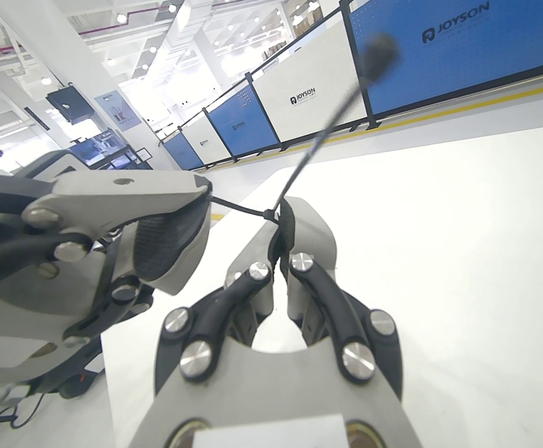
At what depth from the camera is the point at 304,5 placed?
574.2 centimetres

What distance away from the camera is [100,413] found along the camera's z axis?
1.24 meters

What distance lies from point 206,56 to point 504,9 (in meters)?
6.79

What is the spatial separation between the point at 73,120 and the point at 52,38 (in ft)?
4.28

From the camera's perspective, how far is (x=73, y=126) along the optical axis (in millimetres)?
4309

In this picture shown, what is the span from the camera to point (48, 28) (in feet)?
11.87

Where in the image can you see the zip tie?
[329, 129]

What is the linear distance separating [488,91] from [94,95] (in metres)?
5.84

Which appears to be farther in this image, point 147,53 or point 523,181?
point 147,53

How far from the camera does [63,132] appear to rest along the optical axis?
439.2cm

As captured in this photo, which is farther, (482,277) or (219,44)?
(219,44)

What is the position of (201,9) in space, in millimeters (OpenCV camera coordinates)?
(-1753, -5506, 5312)

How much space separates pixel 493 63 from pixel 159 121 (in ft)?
23.58

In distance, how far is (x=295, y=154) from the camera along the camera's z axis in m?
2.77

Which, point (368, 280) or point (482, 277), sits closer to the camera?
point (482, 277)

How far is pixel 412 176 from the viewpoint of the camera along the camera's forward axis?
0.32m

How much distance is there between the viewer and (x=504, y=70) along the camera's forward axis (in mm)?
1396

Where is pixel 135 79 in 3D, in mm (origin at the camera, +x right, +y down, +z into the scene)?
(-3772, -4064, 5985)
